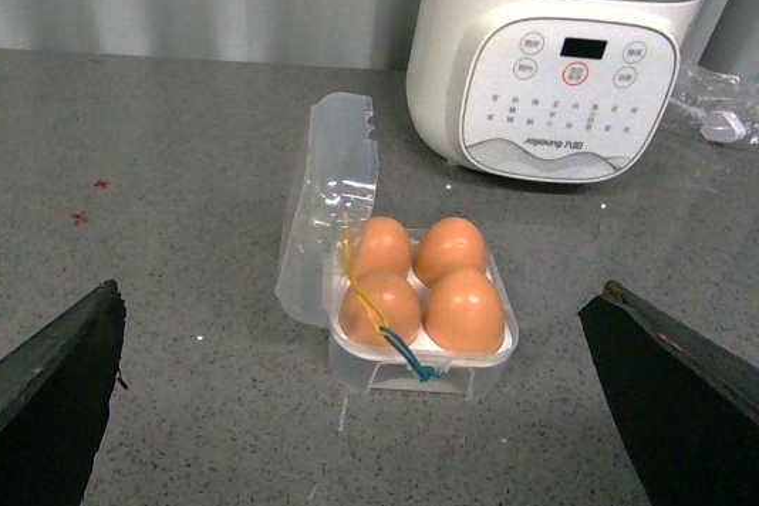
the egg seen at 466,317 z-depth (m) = 0.28
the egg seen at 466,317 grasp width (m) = 0.04
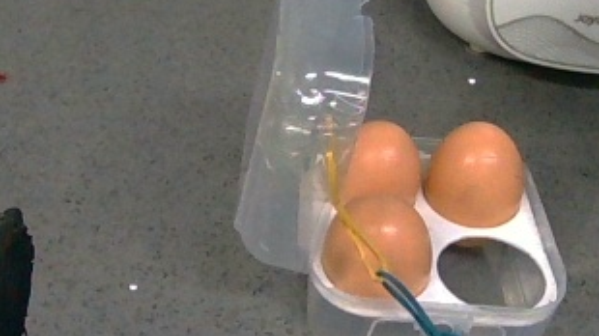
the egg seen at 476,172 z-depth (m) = 0.32
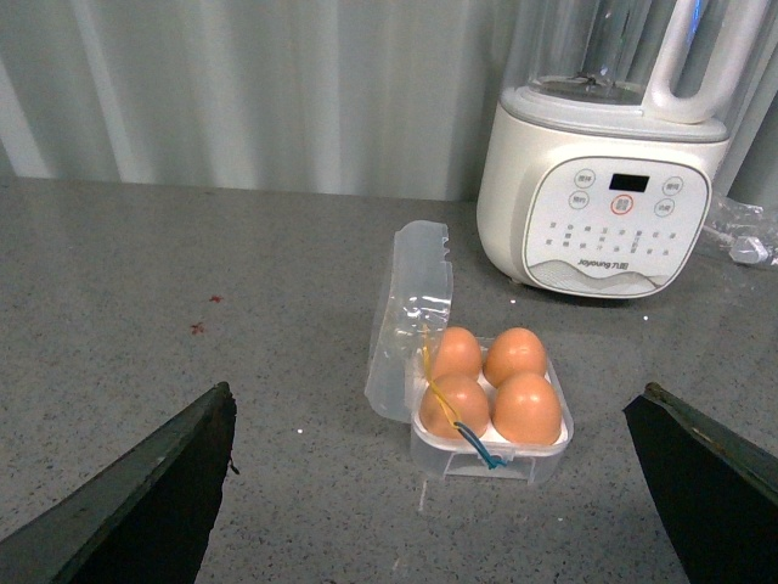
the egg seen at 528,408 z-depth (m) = 0.28
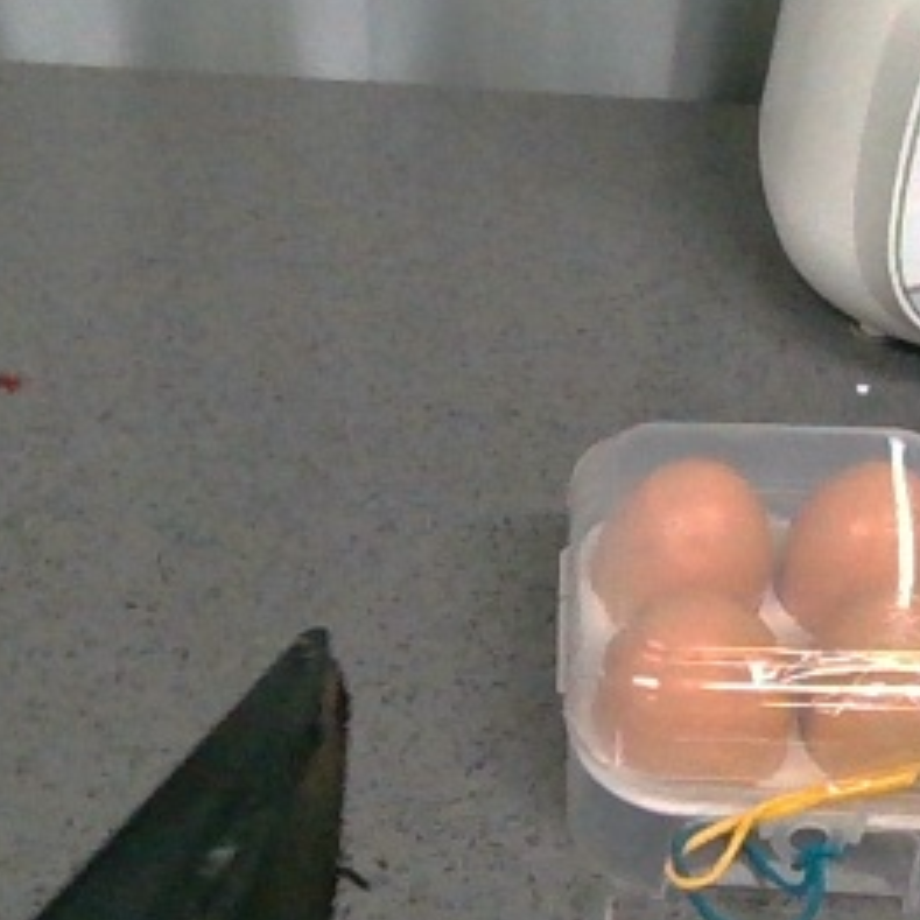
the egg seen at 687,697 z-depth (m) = 0.28
